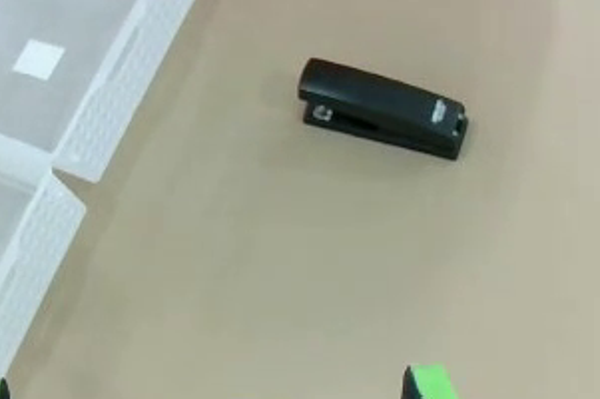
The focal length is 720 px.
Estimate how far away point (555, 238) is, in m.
0.433
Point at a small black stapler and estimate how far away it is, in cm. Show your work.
Position in the image: (351, 100)
Edges: (300, 88), (464, 129)
Apparent size = sqrt((464 - 300)^2 + (129 - 88)^2) = 169 px
Physical size: about 11.5 cm
Distance = focal length * physical size / apparent size = 720 * 11.5 / 169 = 49.0 cm
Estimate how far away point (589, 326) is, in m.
0.402
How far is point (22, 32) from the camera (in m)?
0.699
